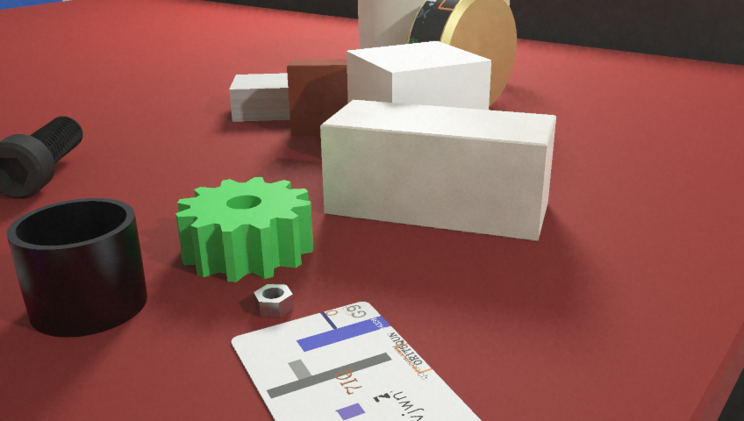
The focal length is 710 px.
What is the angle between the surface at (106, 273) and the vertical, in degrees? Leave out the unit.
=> 0
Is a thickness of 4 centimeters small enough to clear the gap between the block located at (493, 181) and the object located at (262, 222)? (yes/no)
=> no
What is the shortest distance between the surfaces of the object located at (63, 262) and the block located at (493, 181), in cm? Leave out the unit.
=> 10
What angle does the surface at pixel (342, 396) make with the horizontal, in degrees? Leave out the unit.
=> 0
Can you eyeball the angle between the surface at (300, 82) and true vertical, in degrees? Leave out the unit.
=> 0
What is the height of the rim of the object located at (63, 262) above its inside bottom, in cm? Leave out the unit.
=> 3
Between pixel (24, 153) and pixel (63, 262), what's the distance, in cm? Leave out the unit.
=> 14
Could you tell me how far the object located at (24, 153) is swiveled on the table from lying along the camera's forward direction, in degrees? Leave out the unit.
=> 2
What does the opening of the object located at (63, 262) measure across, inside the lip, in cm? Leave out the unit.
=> 4
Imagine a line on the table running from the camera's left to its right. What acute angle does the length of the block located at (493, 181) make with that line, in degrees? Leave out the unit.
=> 18
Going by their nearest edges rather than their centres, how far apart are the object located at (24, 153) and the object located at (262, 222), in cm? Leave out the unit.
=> 10
